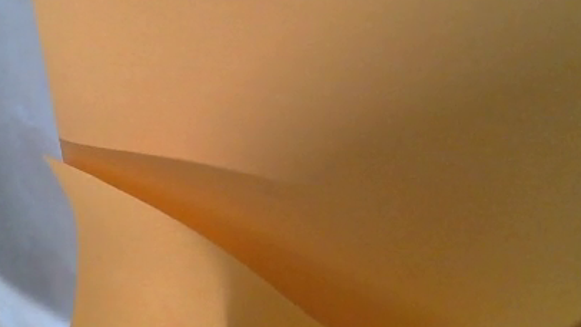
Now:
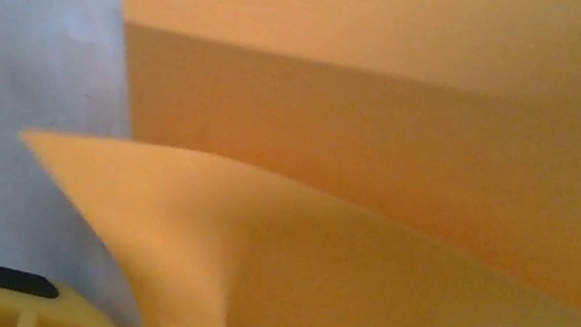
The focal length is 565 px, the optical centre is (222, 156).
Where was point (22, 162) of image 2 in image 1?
[3, 224]
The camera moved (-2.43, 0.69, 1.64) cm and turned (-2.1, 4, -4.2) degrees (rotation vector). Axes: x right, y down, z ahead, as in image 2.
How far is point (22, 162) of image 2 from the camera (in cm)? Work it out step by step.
Same point in image 1: (3, 224)
Lens distortion: small
Without the rotation = (3, 224) rotated by (2.1, -4, 4.2) degrees = (-47, 187)
Shift in x = -47 - 22 = -69 px
Pixels from centre = -47 - 222 = -269 px
Depth = (focal length × move right - pixels from centre × move ahead) / shift = (565 × (-2.43) - (-269) × 1.64) / (-69) = (-1372.95 - (-441.16)) / (-69) = -931.79 / (-69) = 13.5 cm
